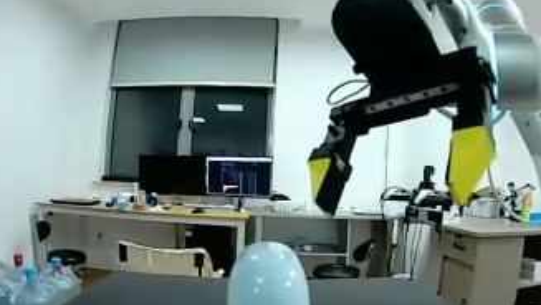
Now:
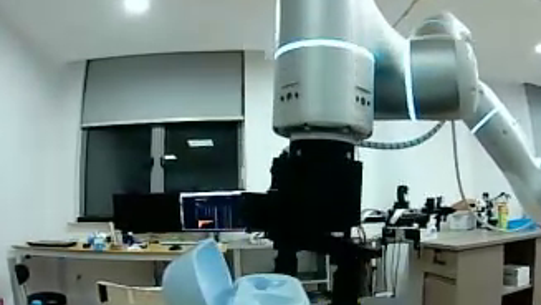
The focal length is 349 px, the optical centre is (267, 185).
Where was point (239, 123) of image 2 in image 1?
[269, 90]
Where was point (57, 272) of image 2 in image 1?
[78, 230]
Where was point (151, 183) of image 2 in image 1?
[178, 145]
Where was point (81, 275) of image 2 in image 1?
[103, 234]
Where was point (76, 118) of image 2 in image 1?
[106, 78]
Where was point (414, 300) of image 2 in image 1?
[430, 285]
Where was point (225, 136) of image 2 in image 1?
[256, 102]
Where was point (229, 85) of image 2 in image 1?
[261, 51]
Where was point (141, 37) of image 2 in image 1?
[174, 0]
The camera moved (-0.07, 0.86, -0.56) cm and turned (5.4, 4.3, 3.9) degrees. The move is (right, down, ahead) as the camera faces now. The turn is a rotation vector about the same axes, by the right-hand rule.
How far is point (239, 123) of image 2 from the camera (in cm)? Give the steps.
Match in image 1: (269, 90)
Lens distortion: small
With the camera's turn undone = (269, 90) rotated by (-5.4, -4.3, -3.9) degrees = (238, 125)
Disparity in y = 125 - 123 = 2 px, too small to triangulate
Depth by eye ≈ 315.0 cm
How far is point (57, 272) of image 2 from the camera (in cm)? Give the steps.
Match in image 1: (78, 230)
Lens distortion: too large to triangulate
Depth by eye ≈ 269.4 cm
